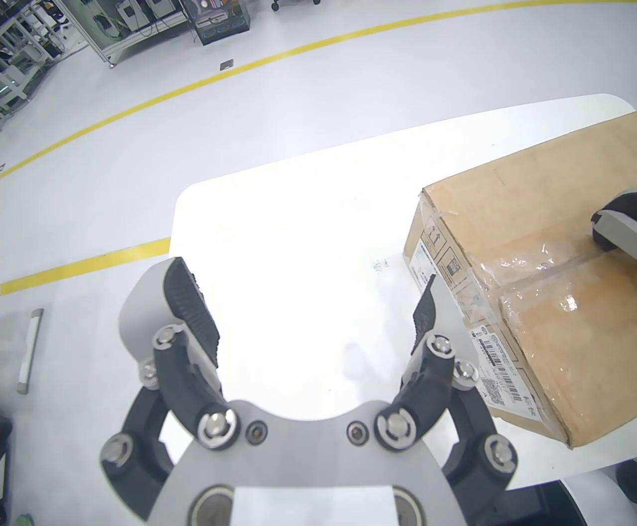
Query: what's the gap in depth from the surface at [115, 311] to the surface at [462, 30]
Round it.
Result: 0.30 metres
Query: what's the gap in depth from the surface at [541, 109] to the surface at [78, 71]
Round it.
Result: 2.12 metres
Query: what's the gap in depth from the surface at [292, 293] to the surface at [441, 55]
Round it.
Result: 1.01 metres
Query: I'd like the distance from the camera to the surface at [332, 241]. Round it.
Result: 0.42 metres
